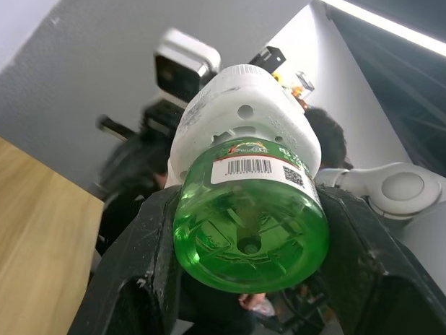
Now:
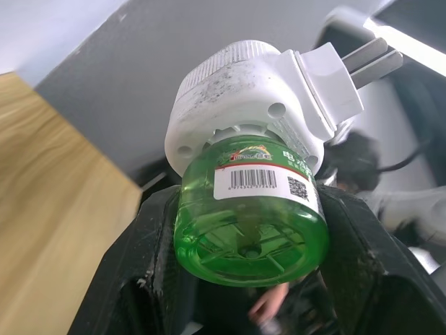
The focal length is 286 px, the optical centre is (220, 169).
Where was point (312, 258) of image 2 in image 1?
on the gripper
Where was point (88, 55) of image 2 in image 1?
[25, 66]
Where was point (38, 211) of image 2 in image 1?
out of view
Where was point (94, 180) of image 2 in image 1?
[46, 201]
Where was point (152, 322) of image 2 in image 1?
on the gripper
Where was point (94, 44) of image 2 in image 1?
[30, 53]
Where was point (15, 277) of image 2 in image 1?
out of view
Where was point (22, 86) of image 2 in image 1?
out of view
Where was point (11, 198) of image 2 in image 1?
out of view
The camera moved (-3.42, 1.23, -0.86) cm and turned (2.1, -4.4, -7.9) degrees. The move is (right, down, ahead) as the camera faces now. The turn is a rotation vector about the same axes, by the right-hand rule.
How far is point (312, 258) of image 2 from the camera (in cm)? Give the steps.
In image 1: it moves with the camera, so can't triangulate
Estimated depth ≈ 7.6 cm
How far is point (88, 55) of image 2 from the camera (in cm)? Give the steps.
In image 1: (25, 66)
Lens distortion: small
Without the rotation = (25, 66) rotated by (-2.1, 4.4, 7.9) degrees = (72, 59)
Shift in x = 72 - 88 = -16 px
Pixels from centre = 72 - 220 = -148 px
Depth = (focal length · move right - pixels from centre · move ahead) / shift = (286 · (-3.42) - (-148) · (-0.86)) / (-16) = (-978.12 - 127.28) / (-16) = -1105.4 / (-16) = 69.1 cm
